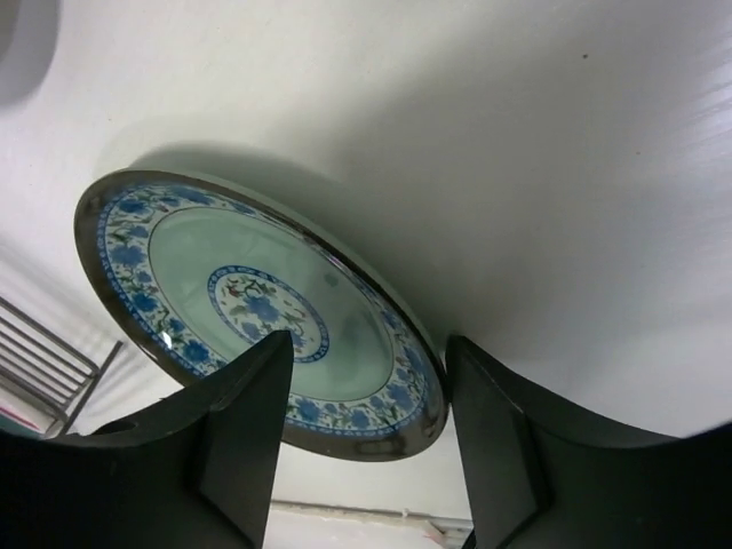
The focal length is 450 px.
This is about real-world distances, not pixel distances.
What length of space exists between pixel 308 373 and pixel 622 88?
5.69 inches

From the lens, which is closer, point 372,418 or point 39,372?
point 372,418

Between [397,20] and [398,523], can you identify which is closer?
[397,20]

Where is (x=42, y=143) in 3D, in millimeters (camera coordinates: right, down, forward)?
(-115, -47, 154)

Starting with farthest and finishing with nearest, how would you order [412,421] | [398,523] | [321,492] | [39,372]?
[39,372] → [321,492] → [398,523] → [412,421]

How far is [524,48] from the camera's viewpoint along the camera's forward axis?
3.21 inches

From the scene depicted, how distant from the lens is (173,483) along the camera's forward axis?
0.06 meters

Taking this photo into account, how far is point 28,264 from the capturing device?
229 millimetres

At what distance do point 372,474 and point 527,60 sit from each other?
226mm

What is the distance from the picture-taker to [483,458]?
10.2cm

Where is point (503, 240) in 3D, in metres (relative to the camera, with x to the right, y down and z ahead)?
(0.032, -0.010, 0.111)

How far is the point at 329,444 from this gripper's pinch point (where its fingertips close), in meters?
0.07

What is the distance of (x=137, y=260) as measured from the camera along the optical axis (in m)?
0.17

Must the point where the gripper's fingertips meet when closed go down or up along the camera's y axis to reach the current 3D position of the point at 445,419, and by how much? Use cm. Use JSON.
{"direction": "down", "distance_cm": 2.5}

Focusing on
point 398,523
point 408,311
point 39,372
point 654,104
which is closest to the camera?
point 654,104

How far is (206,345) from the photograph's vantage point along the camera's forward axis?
0.659ft

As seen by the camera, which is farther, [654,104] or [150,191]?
[150,191]

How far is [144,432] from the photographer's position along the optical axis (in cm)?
6.9

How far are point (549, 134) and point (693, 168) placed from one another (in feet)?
0.09

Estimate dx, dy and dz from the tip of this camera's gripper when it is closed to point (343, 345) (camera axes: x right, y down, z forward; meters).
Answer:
(-0.008, 0.002, 0.011)

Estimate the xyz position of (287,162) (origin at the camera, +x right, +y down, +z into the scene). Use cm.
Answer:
(-2.3, -3.1, 12.1)

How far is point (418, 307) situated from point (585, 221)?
0.06 meters

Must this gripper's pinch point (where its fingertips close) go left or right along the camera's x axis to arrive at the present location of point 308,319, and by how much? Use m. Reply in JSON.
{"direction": "left", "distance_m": 0.020}

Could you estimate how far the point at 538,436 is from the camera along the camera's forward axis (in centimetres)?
6.9

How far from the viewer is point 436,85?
9.2 cm

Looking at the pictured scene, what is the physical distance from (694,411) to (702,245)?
2.38 inches
